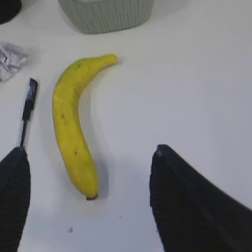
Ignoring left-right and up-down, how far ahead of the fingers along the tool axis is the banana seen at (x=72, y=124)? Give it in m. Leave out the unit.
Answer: 0.216
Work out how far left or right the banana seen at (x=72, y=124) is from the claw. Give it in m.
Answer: 0.014 to the left
